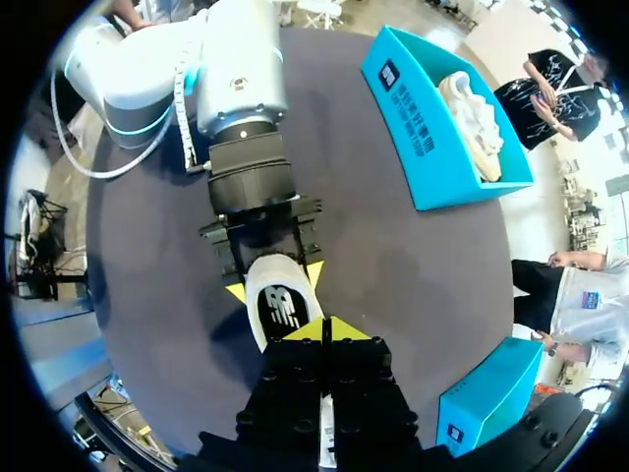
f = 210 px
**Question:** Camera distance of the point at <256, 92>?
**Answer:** Roughly 13.9cm from the viewpoint.

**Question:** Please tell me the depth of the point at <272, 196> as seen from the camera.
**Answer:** About 15.7cm.

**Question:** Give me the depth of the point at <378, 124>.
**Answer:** Around 34.3cm.

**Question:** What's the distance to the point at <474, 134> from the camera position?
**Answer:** It's roughly 32.3cm from the lens.

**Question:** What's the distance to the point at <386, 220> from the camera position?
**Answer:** Somewhere near 32.1cm.

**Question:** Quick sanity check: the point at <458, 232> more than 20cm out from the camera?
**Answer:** yes

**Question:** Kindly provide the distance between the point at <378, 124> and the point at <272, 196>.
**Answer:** Somewhere around 30.0cm.

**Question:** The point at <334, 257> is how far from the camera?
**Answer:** About 29.5cm from the camera.

